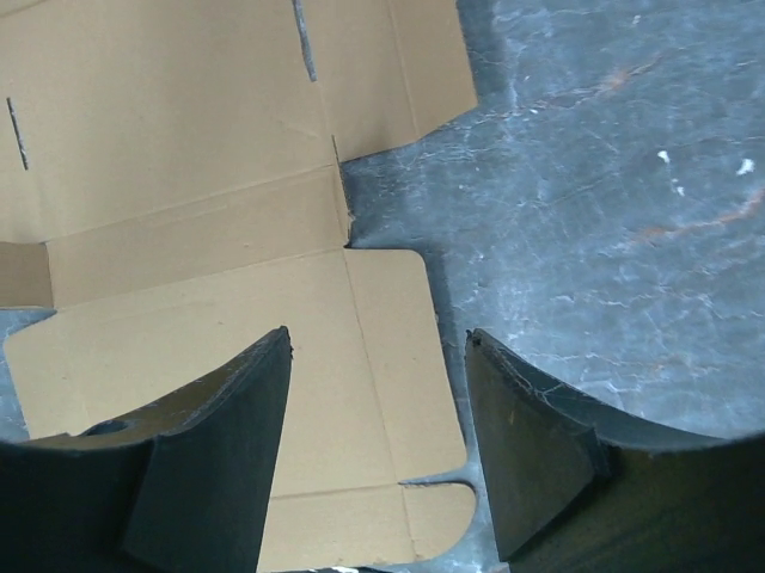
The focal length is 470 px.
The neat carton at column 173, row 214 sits 274 millimetres from the gripper's fingertips.
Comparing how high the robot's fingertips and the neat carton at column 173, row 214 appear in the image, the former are lower.
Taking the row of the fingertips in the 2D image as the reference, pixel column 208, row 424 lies below it.
